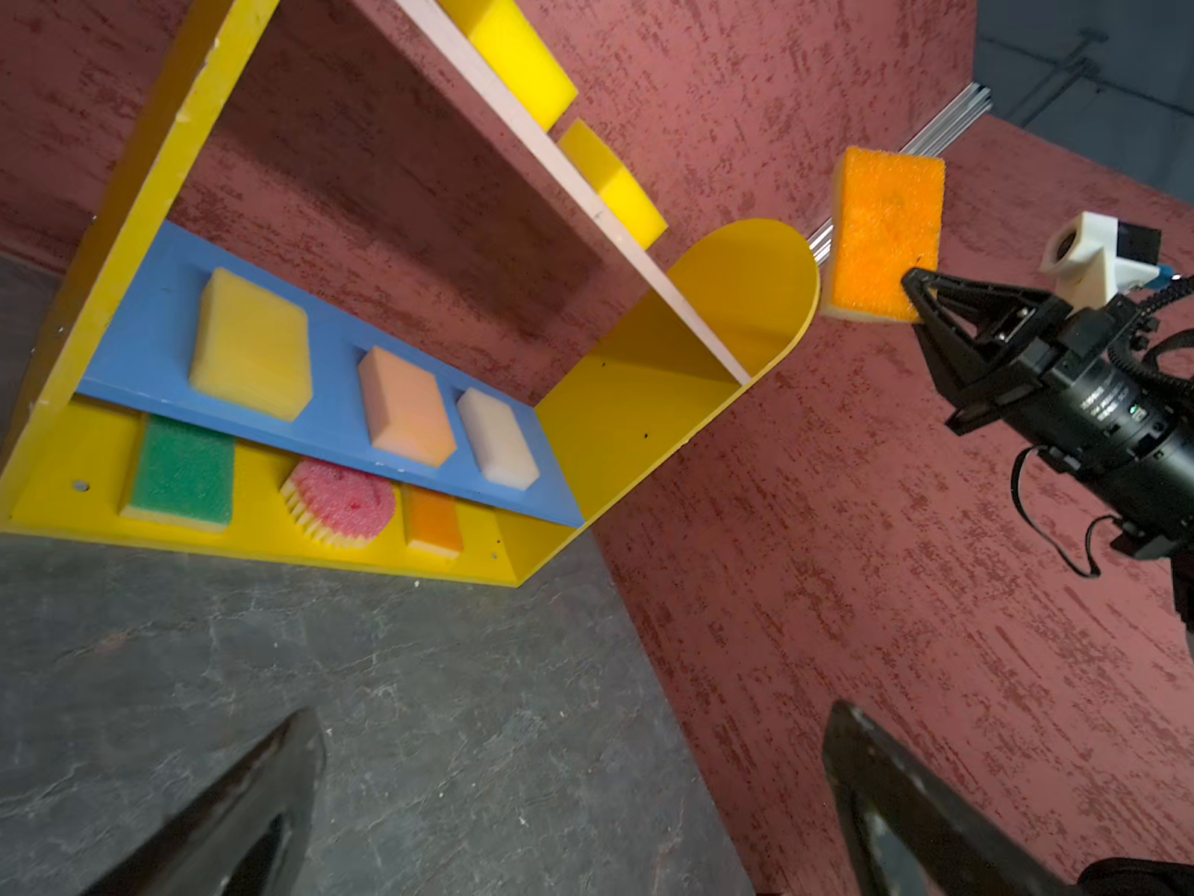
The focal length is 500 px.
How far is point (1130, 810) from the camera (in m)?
0.550
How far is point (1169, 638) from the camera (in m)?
0.564
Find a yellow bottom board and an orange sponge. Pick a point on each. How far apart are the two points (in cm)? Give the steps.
Yellow bottom board: at (74, 496), depth ≈ 36.5 cm
Orange sponge: at (885, 184), depth ≈ 34.8 cm
Gap across the image ≈ 61.2 cm
Depth gap = 36.5 - 34.8 = 1.7 cm
Total distance = √(gap across the image² + depth gap²) = √(61.2² + 1.7²) = 61.2 cm
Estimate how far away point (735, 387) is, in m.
0.570
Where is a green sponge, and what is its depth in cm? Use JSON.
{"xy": [183, 471], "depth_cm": 41.7}
